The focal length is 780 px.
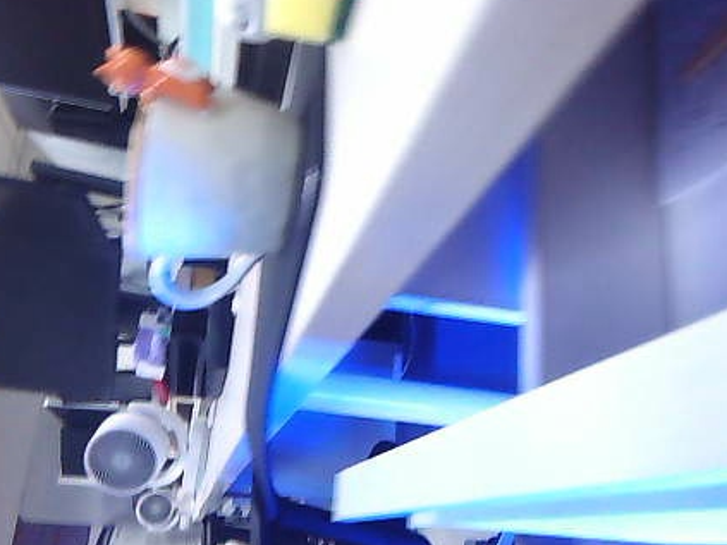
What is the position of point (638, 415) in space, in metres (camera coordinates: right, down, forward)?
(0.039, 0.020, 0.109)

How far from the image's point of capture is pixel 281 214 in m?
0.409

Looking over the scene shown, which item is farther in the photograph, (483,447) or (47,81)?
(47,81)

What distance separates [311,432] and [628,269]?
4.953 ft

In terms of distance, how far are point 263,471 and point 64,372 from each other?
5.297 ft

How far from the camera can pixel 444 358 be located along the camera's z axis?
1.217 meters

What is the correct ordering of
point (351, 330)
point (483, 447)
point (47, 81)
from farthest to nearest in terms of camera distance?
point (47, 81)
point (351, 330)
point (483, 447)

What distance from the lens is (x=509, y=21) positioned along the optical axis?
0.127m

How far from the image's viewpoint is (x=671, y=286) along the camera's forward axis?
13.56 inches

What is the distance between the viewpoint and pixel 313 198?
325mm

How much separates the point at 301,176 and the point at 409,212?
0.609ft

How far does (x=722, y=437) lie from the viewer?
9.1 centimetres

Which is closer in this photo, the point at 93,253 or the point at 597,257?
the point at 597,257

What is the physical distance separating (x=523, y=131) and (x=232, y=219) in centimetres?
26.7

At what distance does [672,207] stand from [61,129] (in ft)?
4.861

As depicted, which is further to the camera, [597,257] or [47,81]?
[47,81]

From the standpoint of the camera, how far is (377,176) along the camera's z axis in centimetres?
19.9

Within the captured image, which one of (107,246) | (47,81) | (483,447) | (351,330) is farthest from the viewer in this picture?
(107,246)

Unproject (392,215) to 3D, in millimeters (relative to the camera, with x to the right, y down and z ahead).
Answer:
(8, -15, 204)

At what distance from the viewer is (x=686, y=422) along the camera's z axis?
0.098 m

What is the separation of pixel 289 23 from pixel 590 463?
228 mm

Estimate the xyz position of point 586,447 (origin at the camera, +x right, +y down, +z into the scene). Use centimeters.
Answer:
(3.5, 2.8, 12.2)

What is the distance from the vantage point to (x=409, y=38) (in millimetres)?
180
